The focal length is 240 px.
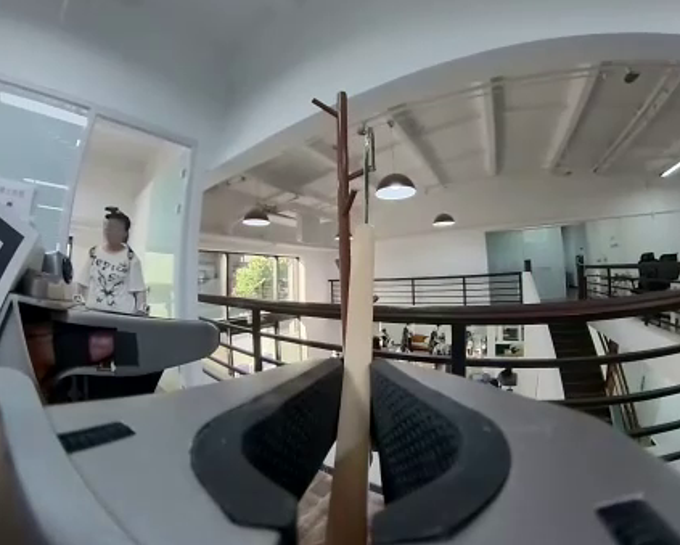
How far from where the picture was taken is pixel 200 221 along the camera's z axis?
212.2 cm

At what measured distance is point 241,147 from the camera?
1.85m

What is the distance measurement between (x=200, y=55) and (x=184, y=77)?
382 millimetres

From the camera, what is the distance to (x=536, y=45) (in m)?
0.64

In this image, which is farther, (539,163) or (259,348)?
(539,163)

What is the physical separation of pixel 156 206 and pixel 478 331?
7.13 metres

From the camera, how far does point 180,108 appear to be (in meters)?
1.79

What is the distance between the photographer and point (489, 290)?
555.5cm

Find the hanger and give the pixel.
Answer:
(352,378)

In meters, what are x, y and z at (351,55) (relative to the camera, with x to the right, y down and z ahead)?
(0.051, -1.418, 1.227)

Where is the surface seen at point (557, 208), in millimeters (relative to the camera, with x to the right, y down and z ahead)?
(5137, -1394, 4360)

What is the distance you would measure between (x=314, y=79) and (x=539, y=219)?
5926 mm

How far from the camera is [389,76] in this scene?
1.06 metres

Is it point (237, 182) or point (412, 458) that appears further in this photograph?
point (237, 182)

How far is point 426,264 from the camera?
6505mm

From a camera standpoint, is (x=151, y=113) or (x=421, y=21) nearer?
(x=421, y=21)

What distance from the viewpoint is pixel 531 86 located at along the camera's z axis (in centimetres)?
233.8

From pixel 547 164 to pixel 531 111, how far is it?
219.3 cm
